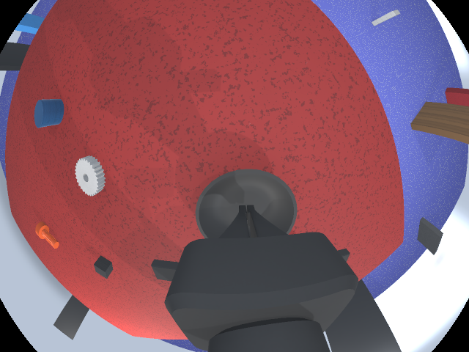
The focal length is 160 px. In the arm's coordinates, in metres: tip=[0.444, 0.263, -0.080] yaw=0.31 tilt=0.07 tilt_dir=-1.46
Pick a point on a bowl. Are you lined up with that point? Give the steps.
Bowl: pixel (245, 192)
Going straight down, the gripper lands at: (245, 207)
Offset right in the image ~ 0.000 m
Offset up in the image ~ 0.015 m
Image right, in the arm's axes = (cos(yaw), sin(yaw)) = (cos(0.31), sin(0.31)) = (0.952, 0.305)
Image up, in the arm's axes = (-sin(yaw), cos(yaw)) = (-0.305, 0.952)
Move = offset right * image right + offset up * image up = 0.000 * (0.952, 0.305) + 0.015 * (-0.305, 0.952) = (-0.005, 0.014) m
Goal = tip + move = (0.444, 0.263) + (-0.005, 0.014) = (0.439, 0.277) m
Length of the move = sqrt((-0.005)**2 + 0.014**2) = 0.015 m
Lined up (within 0.02 m)? 0.015 < 0.02, so yes
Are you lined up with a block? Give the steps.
Block: pixel (103, 267)
Going straight down, the gripper lands at: (245, 207)
Offset right in the image ~ -0.229 m
Offset up in the image ~ -0.120 m
Image right, in the arm's axes = (cos(yaw), sin(yaw)) = (cos(0.31), sin(0.31)) = (0.952, 0.305)
Image up, in the arm's axes = (-sin(yaw), cos(yaw)) = (-0.305, 0.952)
Move = offset right * image right + offset up * image up = -0.229 * (0.952, 0.305) + (-0.120) * (-0.305, 0.952) = (-0.181, -0.184) m
Goal = tip + move = (0.444, 0.263) + (-0.181, -0.184) = (0.263, 0.079) m
Length of the move = sqrt((-0.181)**2 + (-0.184)**2) = 0.258 m
Lined up (within 0.02 m)? 0.258 >= 0.02, so no
